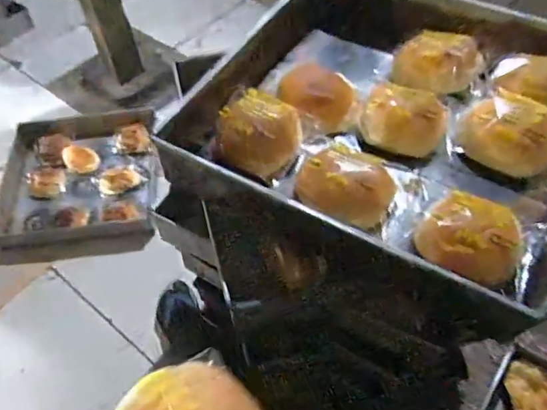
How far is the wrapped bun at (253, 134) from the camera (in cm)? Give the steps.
Edges: (258, 89), (258, 178)
Physical size ≈ 10.4 cm
Apparent size = 178 − 89 = 89 px
Focal length ≈ 470 px
Distance = focal length × physical size ÷ apparent size = 470 × 10.4 ÷ 89 = 54.9 cm
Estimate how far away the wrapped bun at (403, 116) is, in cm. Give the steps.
Edges: (360, 112), (446, 133)
Physical size ≈ 10.7 cm
Apparent size = √((446 − 360)² + (133 − 112)²) = 89 px
Distance = focal length × physical size ÷ apparent size = 470 × 10.7 ÷ 89 = 56.5 cm
